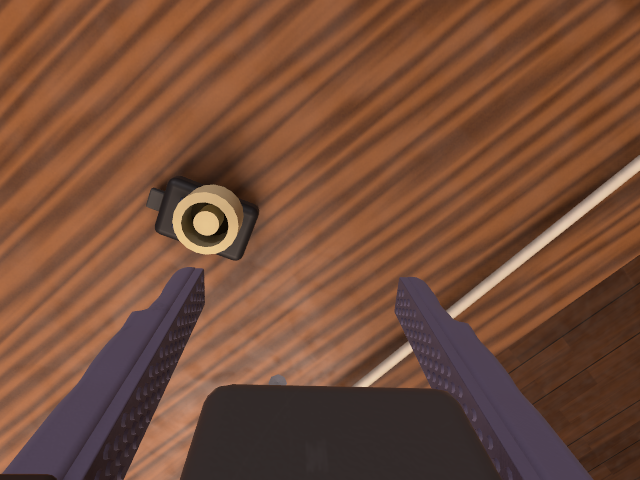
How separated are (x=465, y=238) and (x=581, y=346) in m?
1.283

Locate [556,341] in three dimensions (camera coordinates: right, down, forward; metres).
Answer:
(0.824, 0.354, 1.375)

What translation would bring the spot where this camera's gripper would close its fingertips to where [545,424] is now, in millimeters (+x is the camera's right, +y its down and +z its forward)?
(59, 21, -78)

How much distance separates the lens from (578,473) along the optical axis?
3.04 inches

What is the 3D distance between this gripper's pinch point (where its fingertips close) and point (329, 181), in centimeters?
24.6

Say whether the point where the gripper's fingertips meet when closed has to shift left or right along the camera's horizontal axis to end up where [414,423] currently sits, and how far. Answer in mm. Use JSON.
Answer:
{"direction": "right", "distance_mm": 18}

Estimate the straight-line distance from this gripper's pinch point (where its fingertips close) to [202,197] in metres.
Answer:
0.196

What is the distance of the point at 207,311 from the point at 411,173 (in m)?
0.265

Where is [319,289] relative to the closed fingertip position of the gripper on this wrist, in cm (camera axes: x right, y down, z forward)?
(0.7, 3.3, 26.9)

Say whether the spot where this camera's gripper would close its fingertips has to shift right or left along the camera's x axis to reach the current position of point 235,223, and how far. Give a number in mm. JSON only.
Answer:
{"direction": "left", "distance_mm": 65}

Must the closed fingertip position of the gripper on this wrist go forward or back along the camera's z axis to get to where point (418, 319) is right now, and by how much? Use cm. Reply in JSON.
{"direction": "back", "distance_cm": 2.7}

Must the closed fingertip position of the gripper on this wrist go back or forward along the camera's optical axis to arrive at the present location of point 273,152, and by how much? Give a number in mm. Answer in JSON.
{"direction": "forward", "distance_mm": 219}

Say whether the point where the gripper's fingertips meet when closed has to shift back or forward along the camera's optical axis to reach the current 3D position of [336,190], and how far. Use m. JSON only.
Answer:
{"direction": "forward", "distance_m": 0.235}

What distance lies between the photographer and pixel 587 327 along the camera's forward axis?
1.364 metres

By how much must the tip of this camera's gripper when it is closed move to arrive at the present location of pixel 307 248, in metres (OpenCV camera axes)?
(-0.006, -0.012, 0.253)

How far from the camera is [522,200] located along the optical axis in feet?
1.366

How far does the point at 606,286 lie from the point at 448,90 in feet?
4.234

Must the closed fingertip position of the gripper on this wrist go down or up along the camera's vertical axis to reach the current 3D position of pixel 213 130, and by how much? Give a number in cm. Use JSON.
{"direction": "up", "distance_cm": 12.6}

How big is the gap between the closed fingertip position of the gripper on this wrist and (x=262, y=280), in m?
0.268

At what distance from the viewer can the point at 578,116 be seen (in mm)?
392
